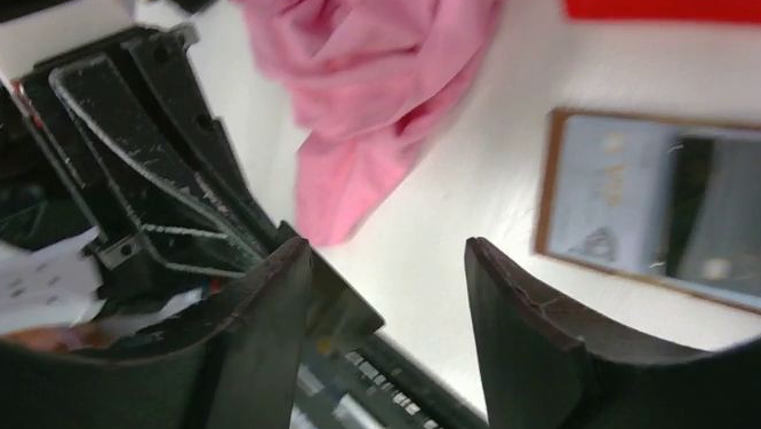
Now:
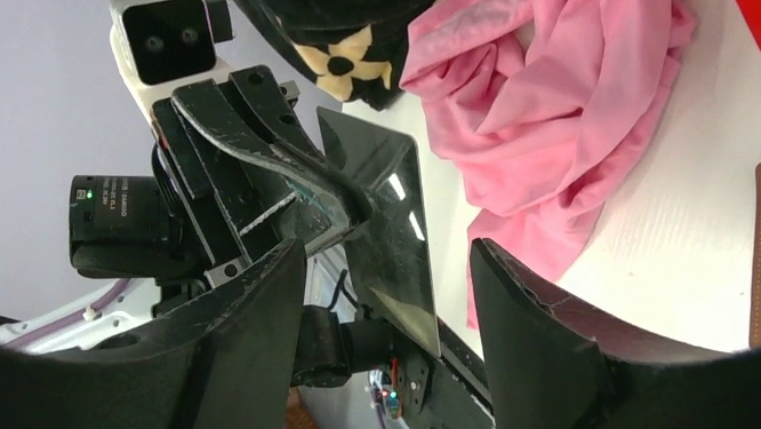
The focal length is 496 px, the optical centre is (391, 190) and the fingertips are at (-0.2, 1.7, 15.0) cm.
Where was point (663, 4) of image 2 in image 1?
out of view
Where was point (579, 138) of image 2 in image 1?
[416, 76]
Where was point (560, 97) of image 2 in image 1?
[399, 34]
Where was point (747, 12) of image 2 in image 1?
out of view
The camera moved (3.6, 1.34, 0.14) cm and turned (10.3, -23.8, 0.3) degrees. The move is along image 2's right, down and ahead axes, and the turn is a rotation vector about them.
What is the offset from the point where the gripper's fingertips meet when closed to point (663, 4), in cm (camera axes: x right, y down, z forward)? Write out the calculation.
Match in image 1: out of view, so can't triangulate
Depth ≈ 28.2 cm
Right of the camera ≈ 15.6 cm
Down from the camera ≈ -10.7 cm
From the fingertips = (right, down, depth) − fingertips = (15.6, -10.7, 28.2) − (-0.2, 1.7, 15.0) = (15.8, -12.4, 13.2) cm
Between the fingers? no
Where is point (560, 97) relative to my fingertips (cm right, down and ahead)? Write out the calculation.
Match in image 1: (399, 34)
Lens distortion: small
With the camera's turn undone = (399, 34) rotated by (-10.3, 23.8, -0.3) degrees = (614, 118)
Disparity in x = 614 − 560 = 54 px
Pixels from centre = 614 − 391 = 223 px
Depth = (focal length × move right − pixels from centre × move ahead) ÷ disparity = (496 × 3.6 − 223 × 0.14) ÷ 54 = (1785.6 − 31.22) ÷ 54 = 1754.38 ÷ 54 = 32.5 cm
Right of the camera = (x − centre x) × depth ÷ focal length = (560 − 391) × 32.5 ÷ 496 = 11.1 cm
Down from the camera = (y − centre y) × depth ÷ focal length = (97 − 190) × 32.5 ÷ 496 = -6.1 cm
From the fingertips = (right, down, depth) − fingertips = (11.1, -6.1, 32.5) − (-0.2, 1.7, 15.0) = (11.3, -7.8, 17.5) cm
Between the fingers? no
